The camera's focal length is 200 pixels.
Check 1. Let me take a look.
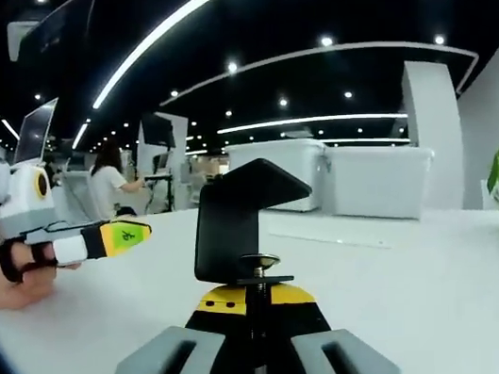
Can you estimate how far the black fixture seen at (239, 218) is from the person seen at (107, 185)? approx. 1636mm
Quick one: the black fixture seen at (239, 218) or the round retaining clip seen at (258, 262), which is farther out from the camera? the black fixture
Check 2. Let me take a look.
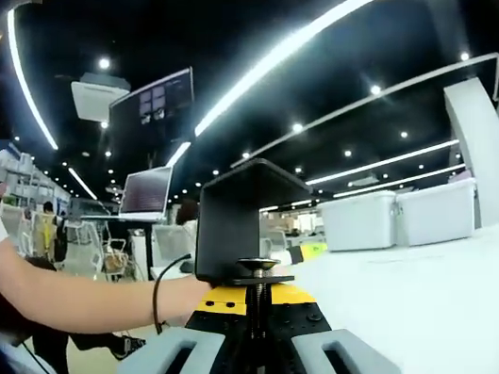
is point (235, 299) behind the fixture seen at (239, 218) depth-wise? nope
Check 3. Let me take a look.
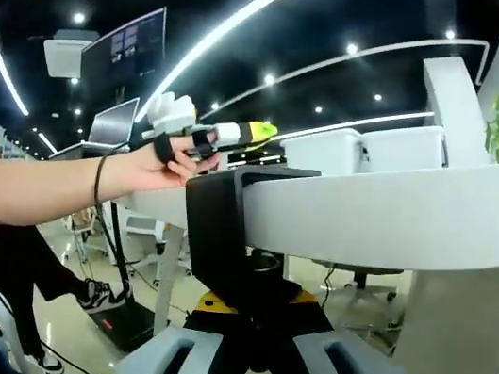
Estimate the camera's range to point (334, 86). approx. 3461mm
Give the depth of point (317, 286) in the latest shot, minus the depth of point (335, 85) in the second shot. -1334mm
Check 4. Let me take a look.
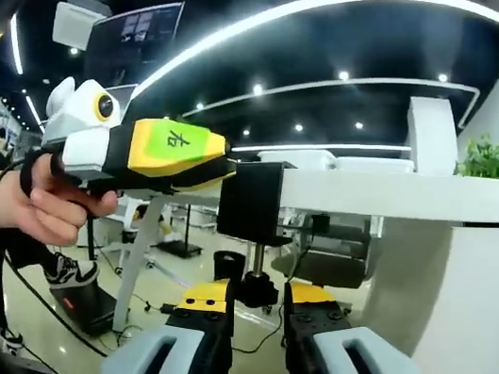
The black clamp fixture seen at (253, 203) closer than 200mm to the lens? yep
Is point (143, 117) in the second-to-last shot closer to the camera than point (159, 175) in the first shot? nope
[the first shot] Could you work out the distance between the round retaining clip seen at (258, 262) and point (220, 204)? approx. 42mm
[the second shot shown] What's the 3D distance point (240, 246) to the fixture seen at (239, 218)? approx. 19mm
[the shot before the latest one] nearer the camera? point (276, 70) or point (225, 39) point (225, 39)
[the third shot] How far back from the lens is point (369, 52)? approx. 1991mm
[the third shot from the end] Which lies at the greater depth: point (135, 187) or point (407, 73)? point (407, 73)
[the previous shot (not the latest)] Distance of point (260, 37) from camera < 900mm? nope
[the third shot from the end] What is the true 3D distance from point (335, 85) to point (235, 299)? approx. 3206mm
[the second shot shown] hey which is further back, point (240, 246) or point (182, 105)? point (182, 105)
